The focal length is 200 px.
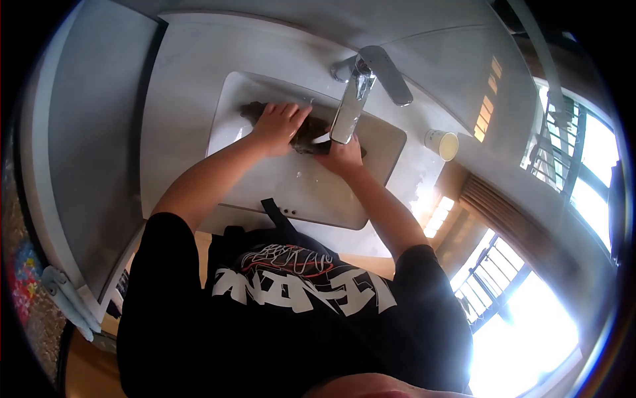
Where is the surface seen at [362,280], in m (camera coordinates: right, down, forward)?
(0.071, 0.096, 0.270)

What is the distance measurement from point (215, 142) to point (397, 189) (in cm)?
47.3

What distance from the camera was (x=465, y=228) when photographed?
6.156 feet

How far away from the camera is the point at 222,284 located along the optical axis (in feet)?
0.68

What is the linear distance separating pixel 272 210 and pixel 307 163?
0.19 m

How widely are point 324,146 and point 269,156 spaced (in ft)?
0.40

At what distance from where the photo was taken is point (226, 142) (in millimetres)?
431

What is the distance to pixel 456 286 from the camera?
1.78 m

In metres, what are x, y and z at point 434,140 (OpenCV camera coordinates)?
(0.291, -0.170, 0.399)

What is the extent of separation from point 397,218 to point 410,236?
0.04m

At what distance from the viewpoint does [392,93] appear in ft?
0.71

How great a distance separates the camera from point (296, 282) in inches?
9.54

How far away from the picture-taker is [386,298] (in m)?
0.24

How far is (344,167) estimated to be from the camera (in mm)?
443

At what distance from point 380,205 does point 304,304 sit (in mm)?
261

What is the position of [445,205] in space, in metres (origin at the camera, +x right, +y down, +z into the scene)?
(1.320, -0.061, 1.706)

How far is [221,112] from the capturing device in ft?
1.18
